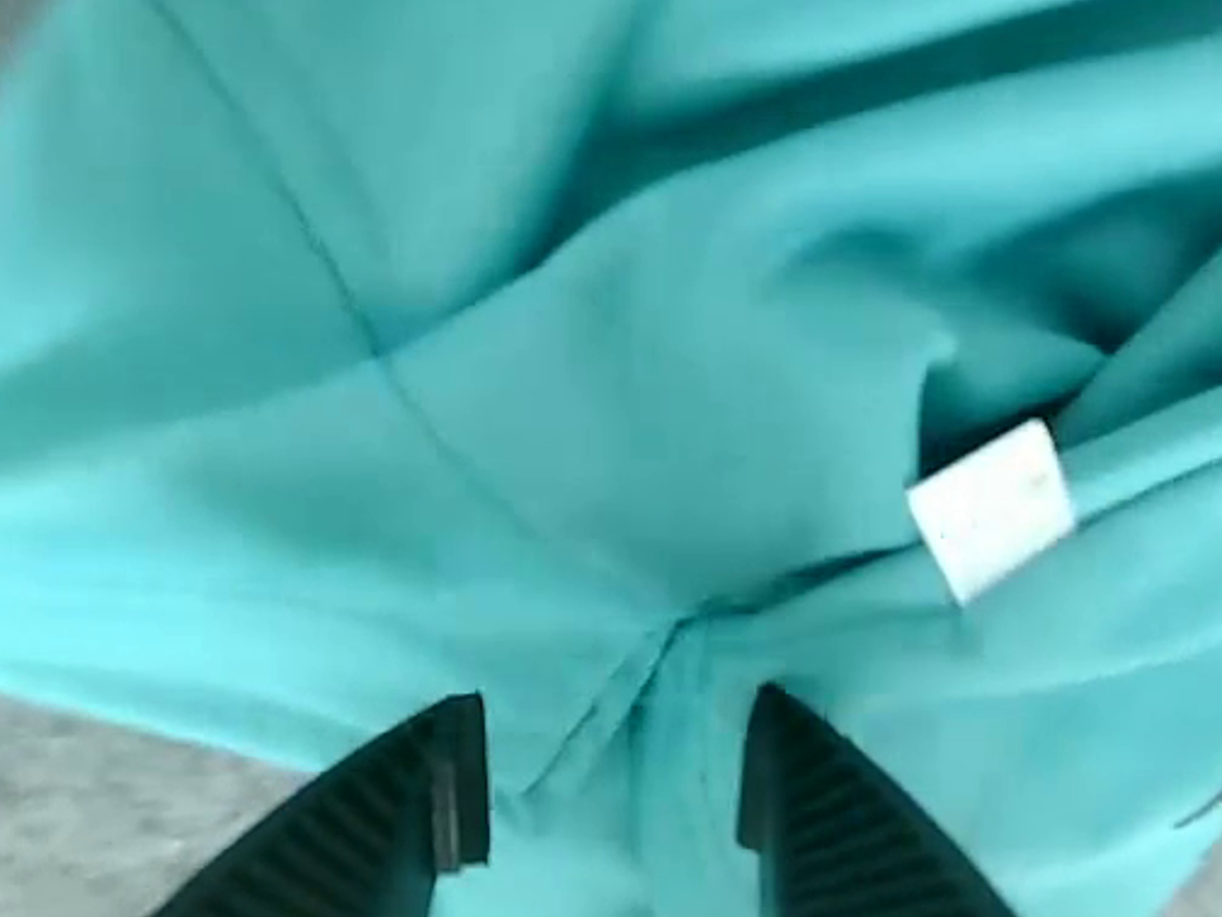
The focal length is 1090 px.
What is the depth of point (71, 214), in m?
0.135
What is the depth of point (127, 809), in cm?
17.4
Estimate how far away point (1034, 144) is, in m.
0.125
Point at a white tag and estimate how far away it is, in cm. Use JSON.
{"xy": [990, 505], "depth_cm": 13.5}
